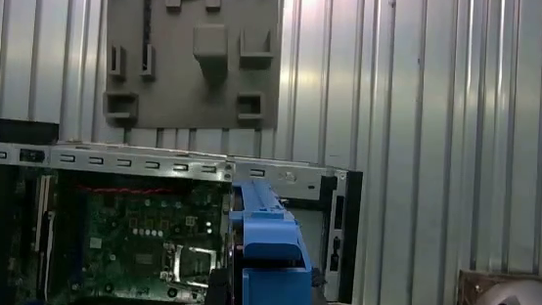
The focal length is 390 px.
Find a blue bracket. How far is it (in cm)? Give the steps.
Location: (277, 265)
Endpoints: (243, 272), (311, 266)
Span in pixels = sqrt((311 - 243)^2 + (272 - 266)^2) = 68 px
True span: about 2.1 cm
Depth = focal length * true span / span in pixels = 390 * 2.1 / 68 = 12.0 cm
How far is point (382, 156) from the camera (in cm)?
48.2
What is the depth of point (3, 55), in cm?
47.6
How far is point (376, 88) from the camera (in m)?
0.483
